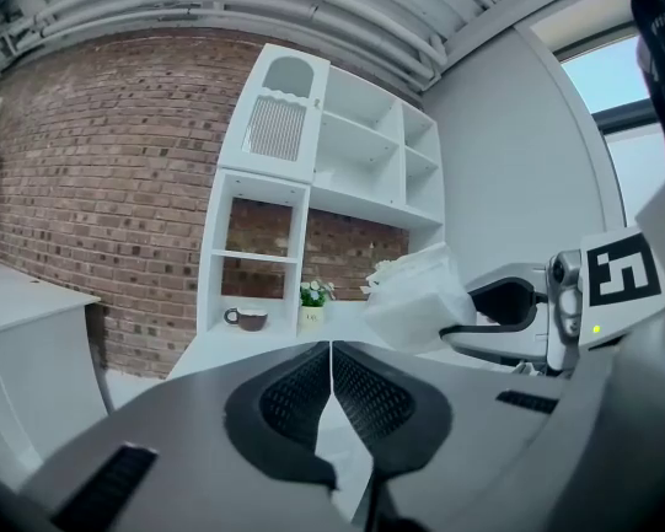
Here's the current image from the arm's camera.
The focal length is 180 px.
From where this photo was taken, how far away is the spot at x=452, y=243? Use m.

about 1.105 metres

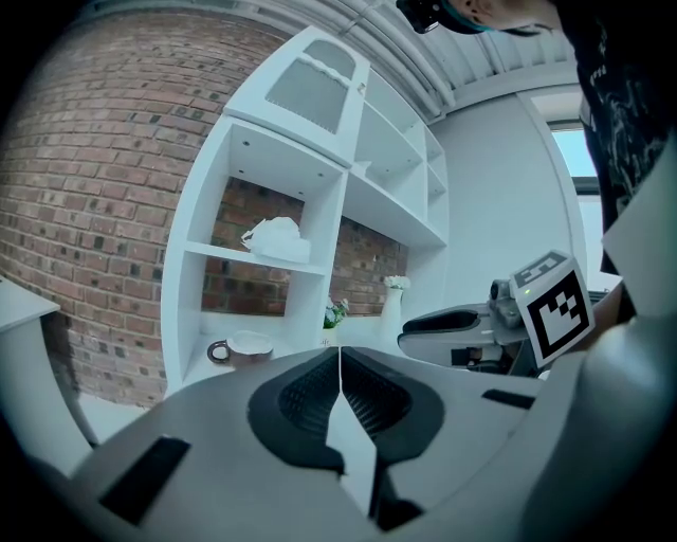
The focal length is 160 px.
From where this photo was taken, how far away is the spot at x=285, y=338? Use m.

about 0.462 metres

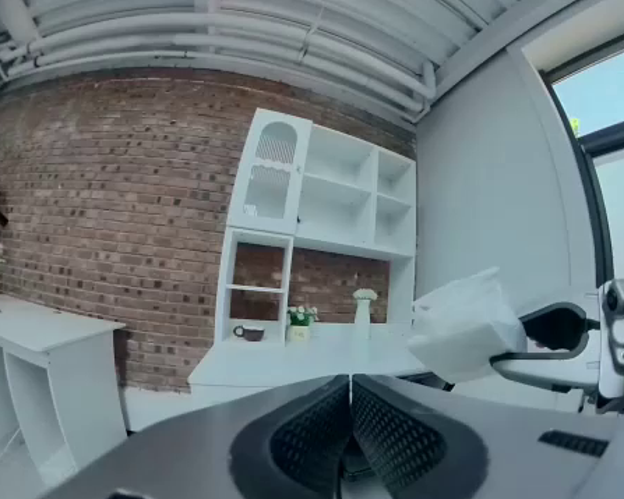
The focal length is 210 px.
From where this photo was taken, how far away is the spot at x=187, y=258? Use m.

about 1.122 metres

